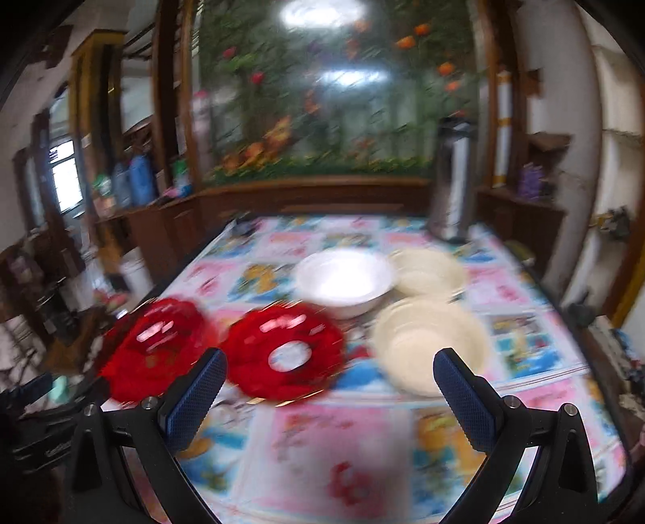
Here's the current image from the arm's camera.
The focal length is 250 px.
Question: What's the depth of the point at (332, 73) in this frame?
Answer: 1.004 m

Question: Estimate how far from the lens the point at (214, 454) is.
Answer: 0.188 m

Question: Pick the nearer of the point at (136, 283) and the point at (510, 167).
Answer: The point at (510, 167)

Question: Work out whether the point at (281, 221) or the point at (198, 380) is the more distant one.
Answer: The point at (281, 221)

